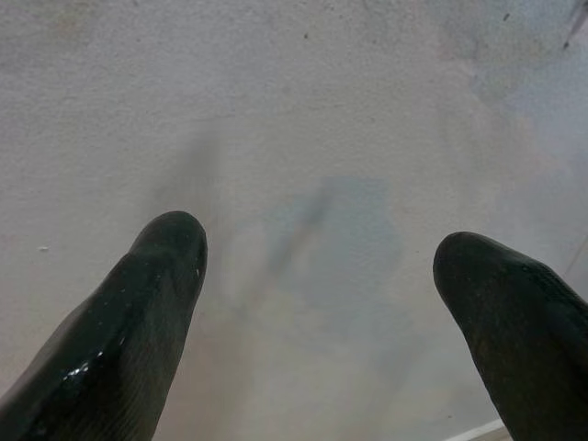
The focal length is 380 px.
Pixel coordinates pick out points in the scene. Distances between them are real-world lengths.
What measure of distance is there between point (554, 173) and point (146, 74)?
367mm

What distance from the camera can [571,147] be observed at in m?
0.34

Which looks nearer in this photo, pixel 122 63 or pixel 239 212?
pixel 122 63

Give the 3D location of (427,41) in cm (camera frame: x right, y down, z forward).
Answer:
(8.6, -11.5, 23.9)

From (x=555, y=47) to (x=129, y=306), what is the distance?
0.34 m

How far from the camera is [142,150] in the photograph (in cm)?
22.3

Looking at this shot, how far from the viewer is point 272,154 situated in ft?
0.83

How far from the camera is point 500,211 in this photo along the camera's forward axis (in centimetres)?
36.4

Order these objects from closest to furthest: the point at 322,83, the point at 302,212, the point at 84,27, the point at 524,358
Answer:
the point at 524,358 → the point at 84,27 → the point at 322,83 → the point at 302,212

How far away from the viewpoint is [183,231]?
92 millimetres

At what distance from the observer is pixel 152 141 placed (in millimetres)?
222

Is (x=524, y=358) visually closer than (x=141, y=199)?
Yes

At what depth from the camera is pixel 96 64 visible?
0.19 meters

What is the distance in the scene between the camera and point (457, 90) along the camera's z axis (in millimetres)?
267

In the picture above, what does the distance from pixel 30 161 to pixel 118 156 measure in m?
0.04

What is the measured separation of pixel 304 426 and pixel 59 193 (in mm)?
436

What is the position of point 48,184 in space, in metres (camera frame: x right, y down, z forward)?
(-0.144, -0.022, 0.218)

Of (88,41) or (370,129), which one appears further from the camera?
(370,129)

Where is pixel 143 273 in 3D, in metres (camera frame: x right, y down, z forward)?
(-0.029, 0.010, 0.071)

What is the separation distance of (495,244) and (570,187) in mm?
374

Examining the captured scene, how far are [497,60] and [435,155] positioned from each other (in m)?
0.08

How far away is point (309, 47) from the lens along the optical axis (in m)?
0.22

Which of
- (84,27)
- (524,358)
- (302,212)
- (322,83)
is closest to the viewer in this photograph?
(524,358)
